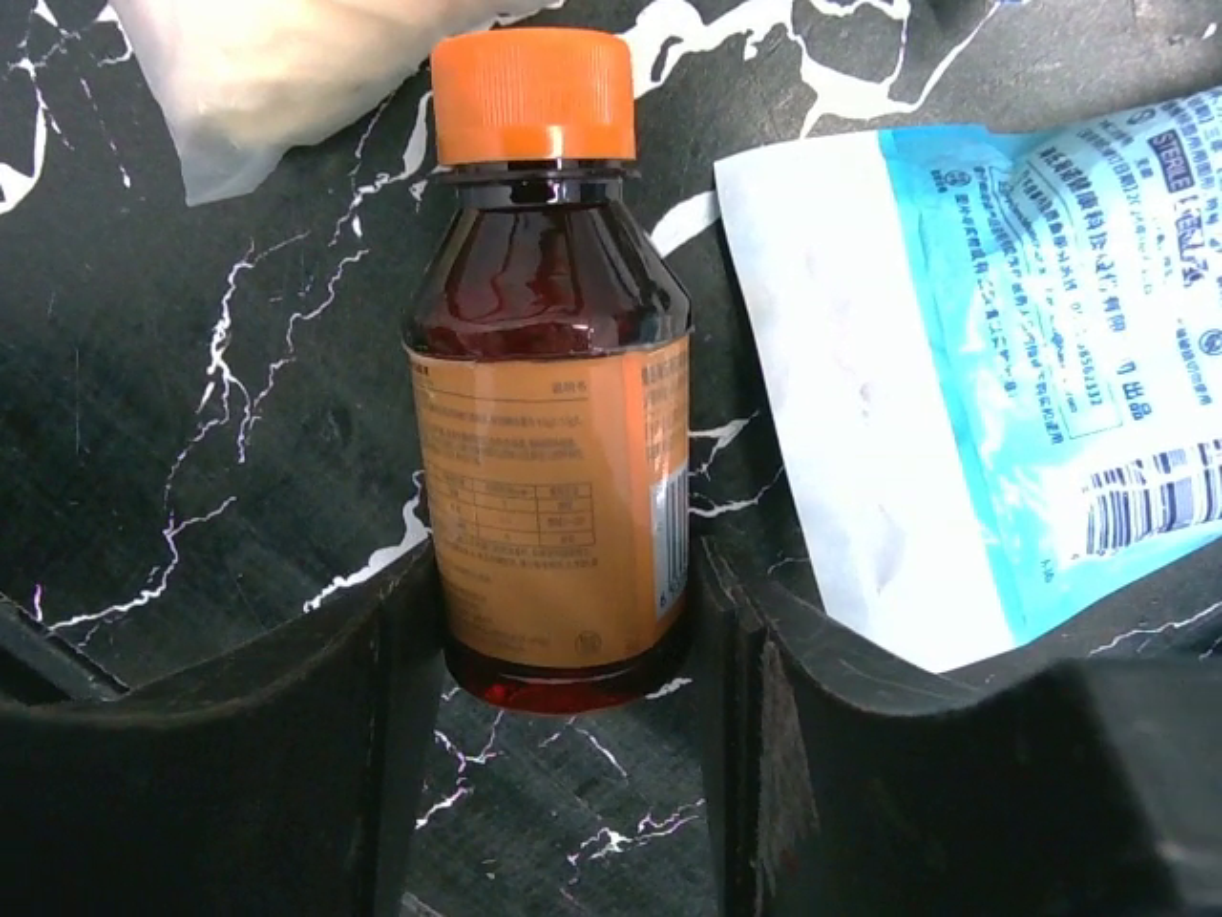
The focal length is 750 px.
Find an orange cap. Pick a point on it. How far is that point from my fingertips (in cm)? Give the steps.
Where the fingertips would meet: at (571, 550), depth ≈ 14.9 cm
Orange cap: at (520, 94), depth ≈ 9.8 cm
Forward = object depth - fingertip depth = 9.8 - 14.9 = -5.1 cm
Right of the fingertips ≈ -0.4 cm
Down from the fingertips ≈ -6.5 cm
Distance = sqrt(forward^2 + right^2 + down^2) = sqrt((-5.1)^2 + (-0.4)^2 + (-6.5)^2) = 8.3 cm
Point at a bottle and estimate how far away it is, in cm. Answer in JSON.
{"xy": [548, 323], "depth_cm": 10.0}
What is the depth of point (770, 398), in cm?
12.9
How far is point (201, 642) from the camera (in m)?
0.17
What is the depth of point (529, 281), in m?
0.10
